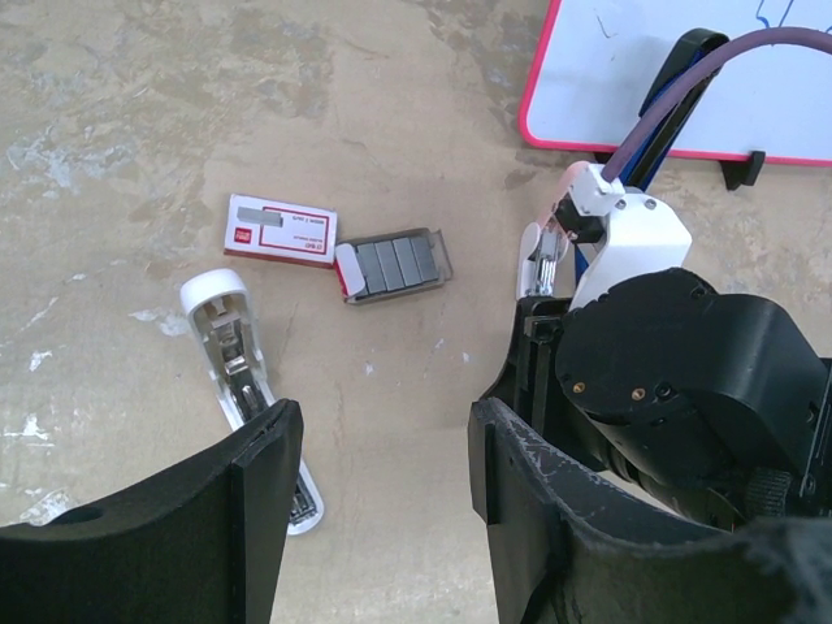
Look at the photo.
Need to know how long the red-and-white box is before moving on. Roughly 6.8 cm.
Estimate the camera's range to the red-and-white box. Roughly 35.6 cm.
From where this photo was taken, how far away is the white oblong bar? Roughly 27.9 cm.
